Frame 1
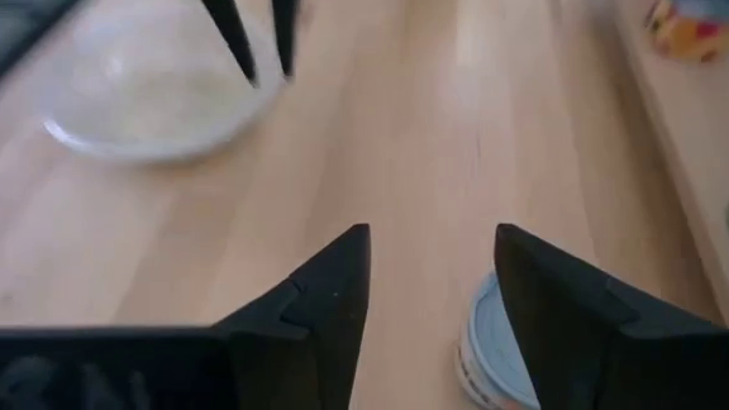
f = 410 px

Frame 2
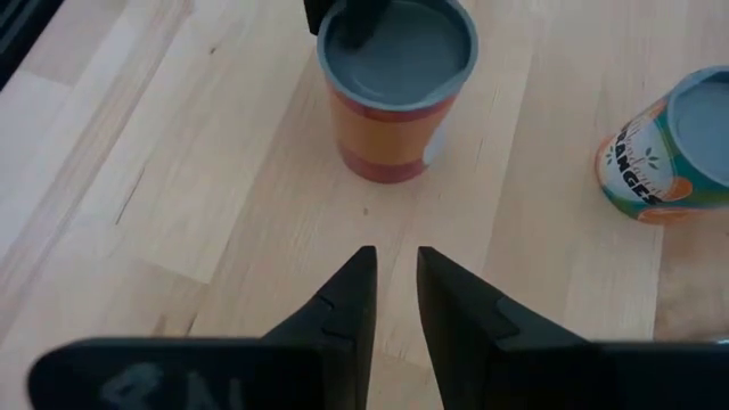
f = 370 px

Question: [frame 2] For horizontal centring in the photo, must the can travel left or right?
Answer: left

